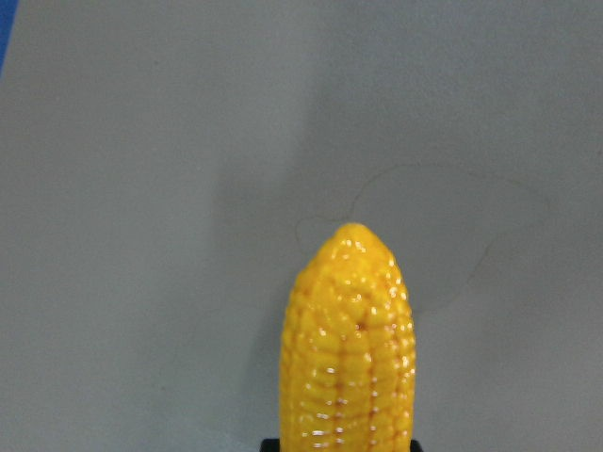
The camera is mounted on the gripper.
depth reading for the surface at (516, 278) = 19.2 cm
the surface at (171, 233) distance from viewpoint = 20.1 cm
depth reading for the surface at (480, 201) = 18.7 cm
deeper of the surface at (106, 411) and the surface at (249, 85) = the surface at (106, 411)
the surface at (450, 75) depth value = 17.9 cm
